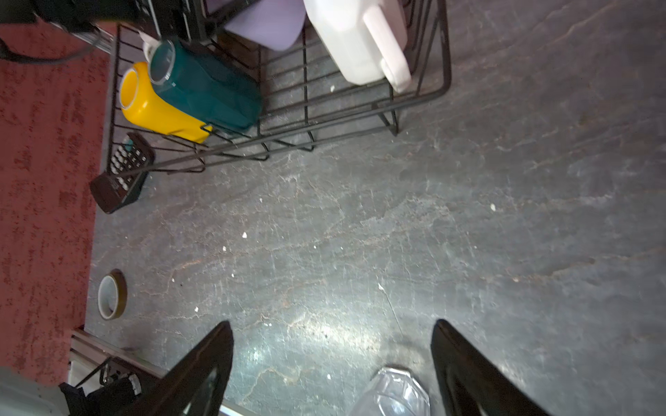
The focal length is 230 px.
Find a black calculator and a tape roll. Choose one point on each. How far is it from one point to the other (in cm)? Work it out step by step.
Black calculator: at (116, 191), depth ≈ 49.6 cm
Tape roll: at (112, 292), depth ≈ 51.7 cm
Gap across the image ≈ 21.1 cm
Depth gap = 51.7 - 49.6 = 2.1 cm
Total distance = √(gap across the image² + depth gap²) = √(21.1² + 2.1²) = 21.2 cm
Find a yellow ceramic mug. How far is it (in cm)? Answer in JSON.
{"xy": [146, 110], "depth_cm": 30.5}
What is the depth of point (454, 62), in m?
0.254
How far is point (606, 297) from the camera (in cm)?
19.0
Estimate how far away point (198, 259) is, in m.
0.407
